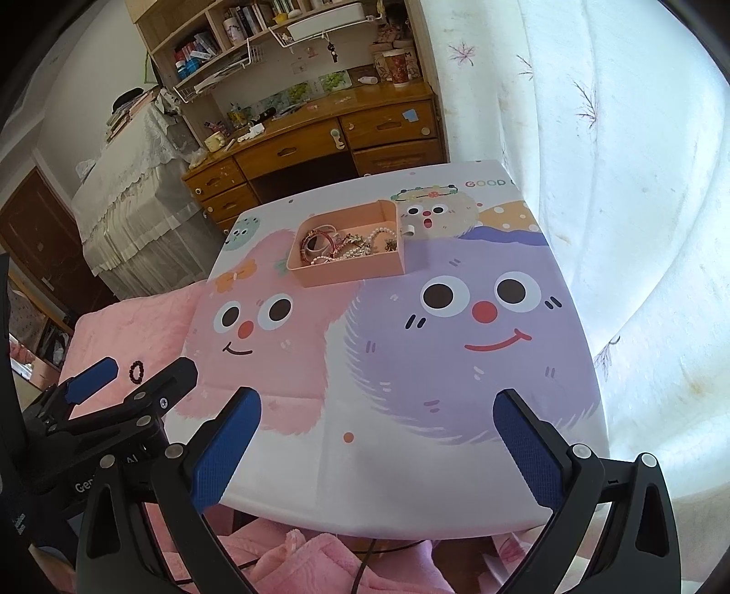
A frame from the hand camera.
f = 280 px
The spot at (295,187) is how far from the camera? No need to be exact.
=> Approx. 131 centimeters
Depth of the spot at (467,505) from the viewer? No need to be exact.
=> Approx. 23 centimeters
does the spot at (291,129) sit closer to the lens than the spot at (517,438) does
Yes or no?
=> No
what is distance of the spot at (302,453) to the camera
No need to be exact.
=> Approx. 30 centimeters
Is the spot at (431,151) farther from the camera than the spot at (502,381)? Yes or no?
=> Yes
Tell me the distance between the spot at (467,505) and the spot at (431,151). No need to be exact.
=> Approx. 107 centimeters
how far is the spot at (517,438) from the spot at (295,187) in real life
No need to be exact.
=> Approx. 149 centimeters
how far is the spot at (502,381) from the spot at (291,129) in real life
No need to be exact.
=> Approx. 107 centimeters
